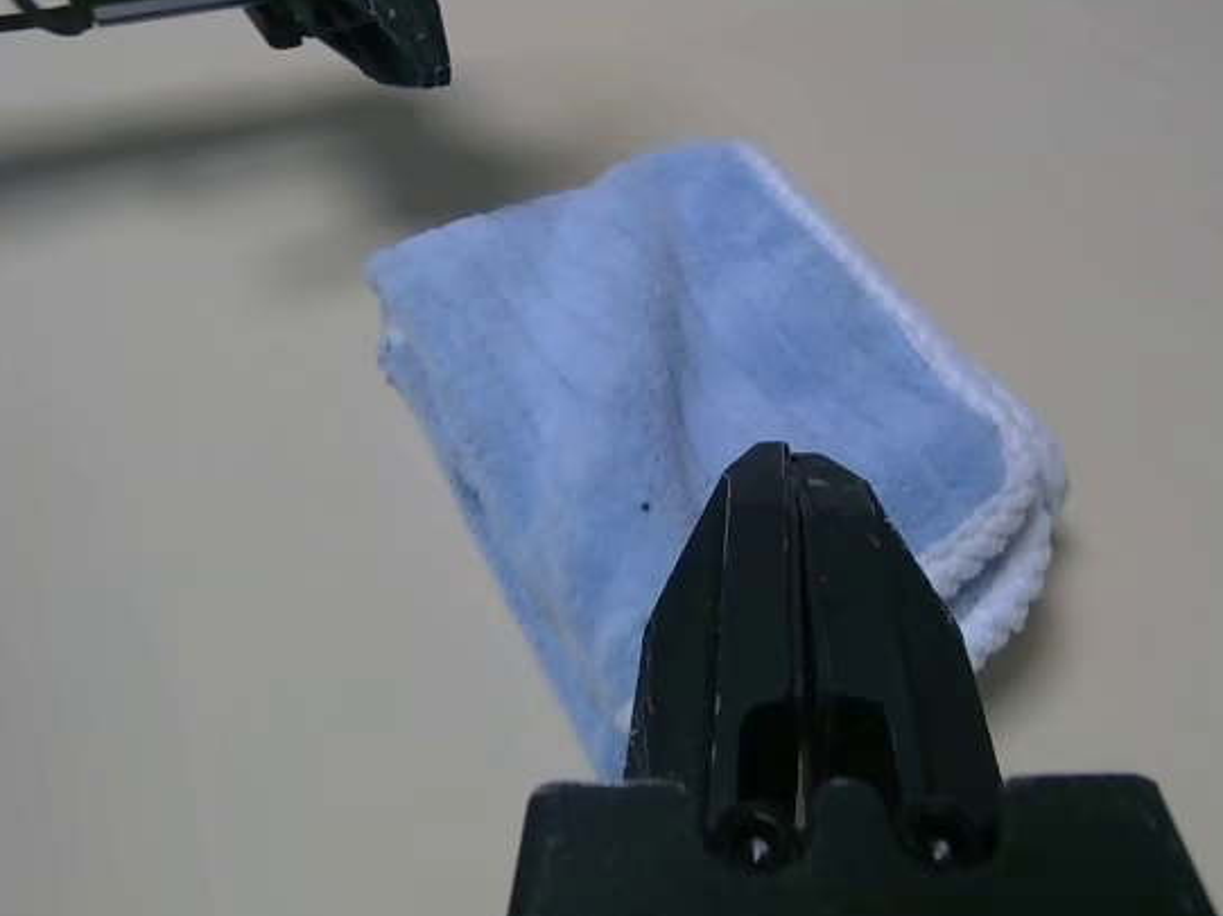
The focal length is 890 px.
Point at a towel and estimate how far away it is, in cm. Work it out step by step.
Position in the image: (616, 322)
Opposite edges: (489, 559), (933, 324)
Span in the image = √((933 − 489)² + (559 − 324)²) = 502 px
Real span ≈ 12.4 cm
Depth = focal length × real span ÷ span in the image = 890 × 12.4 ÷ 502 = 22.0 cm
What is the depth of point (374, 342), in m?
0.26
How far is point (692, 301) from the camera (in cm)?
23.5
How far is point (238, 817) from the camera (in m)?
0.17
